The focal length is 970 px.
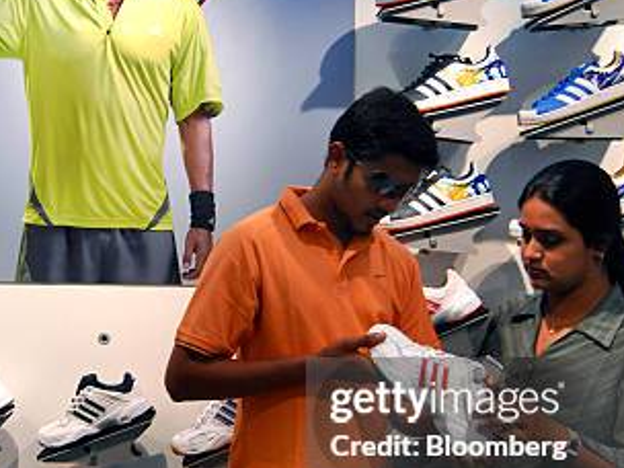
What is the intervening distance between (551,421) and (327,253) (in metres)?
0.61

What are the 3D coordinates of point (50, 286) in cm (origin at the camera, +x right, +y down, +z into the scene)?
(-93, 19, 338)

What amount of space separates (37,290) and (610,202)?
204 centimetres

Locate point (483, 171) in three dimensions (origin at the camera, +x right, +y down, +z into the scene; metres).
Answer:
(0.60, -0.22, 3.55)

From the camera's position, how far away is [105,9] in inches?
134

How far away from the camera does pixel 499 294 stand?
352cm

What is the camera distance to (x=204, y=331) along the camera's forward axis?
2.13m

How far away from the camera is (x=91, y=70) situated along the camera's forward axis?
3378 millimetres

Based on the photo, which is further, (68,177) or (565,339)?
(68,177)

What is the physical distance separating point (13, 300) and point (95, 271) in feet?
1.03

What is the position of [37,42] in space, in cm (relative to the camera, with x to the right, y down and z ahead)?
(-96, -68, 336)

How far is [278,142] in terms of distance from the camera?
11.3ft

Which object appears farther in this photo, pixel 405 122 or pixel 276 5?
pixel 276 5

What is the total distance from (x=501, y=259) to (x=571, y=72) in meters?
0.67

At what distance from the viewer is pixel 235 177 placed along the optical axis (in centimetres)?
344

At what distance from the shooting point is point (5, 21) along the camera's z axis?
3358 millimetres

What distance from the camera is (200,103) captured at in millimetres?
3424

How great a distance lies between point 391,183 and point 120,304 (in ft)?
5.13

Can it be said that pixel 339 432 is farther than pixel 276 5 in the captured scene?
No

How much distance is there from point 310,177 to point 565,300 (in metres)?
1.47

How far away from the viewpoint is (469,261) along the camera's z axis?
3510 millimetres
